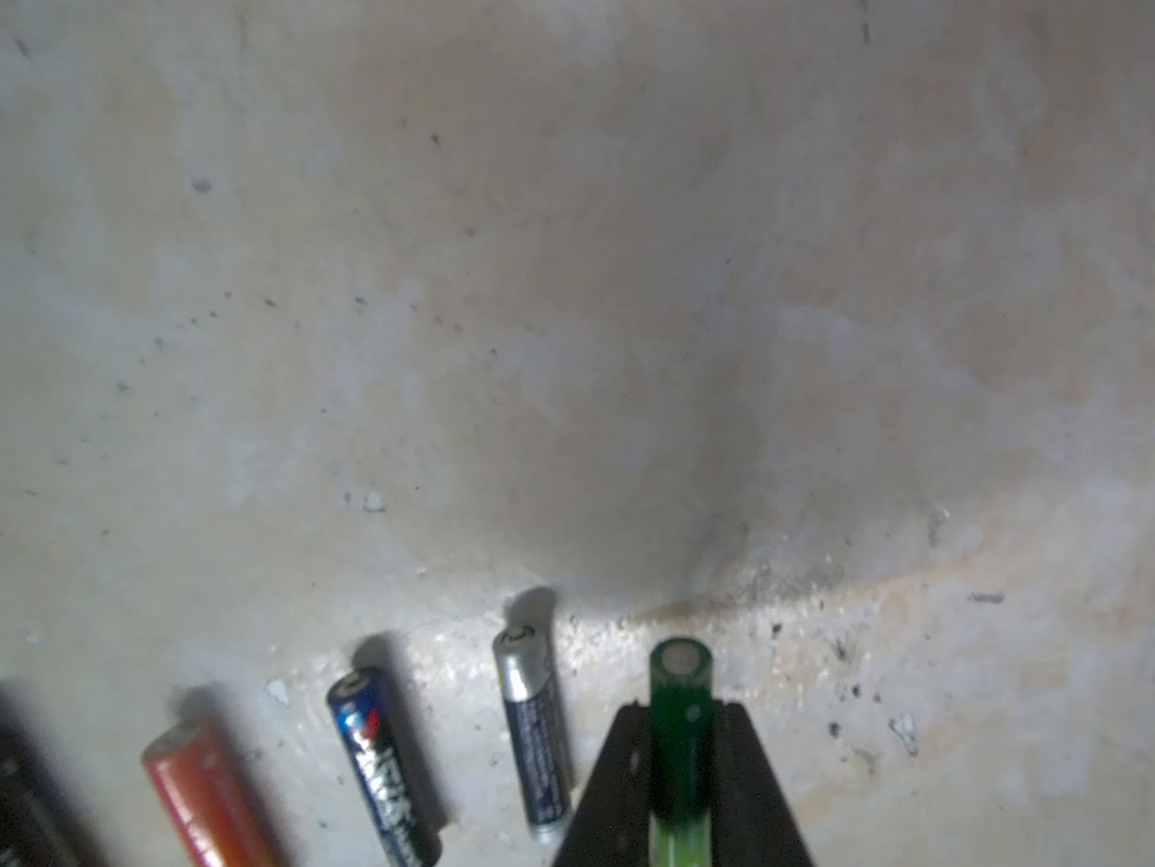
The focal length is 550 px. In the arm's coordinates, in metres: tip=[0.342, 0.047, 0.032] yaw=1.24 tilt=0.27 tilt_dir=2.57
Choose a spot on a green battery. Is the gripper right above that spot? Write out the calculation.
Green battery: pixel (677, 672)
Spot straight below the gripper: (683, 743)
Gap right in the image ≈ -0.002 m
Gap up in the image ≈ 0.019 m
Image right, in the arm's axes = (cos(yaw), sin(yaw)) = (cos(1.24), sin(1.24)) = (0.325, 0.946)
Image up, in the arm's axes = (-sin(yaw), cos(yaw)) = (-0.946, 0.325)
Move = gap right × image right + gap up × image up = -0.002 × (0.325, 0.946) + 0.019 × (-0.946, 0.325) = (-0.019, 0.004) m
Target = tip + move = (0.342, 0.047) + (-0.019, 0.004) = (0.323, 0.051) m
Length of the move = √((-0.019)² + 0.004²) = 0.019 m
Lined up (within 0.02 m)? 0.019 < 0.02, so yes
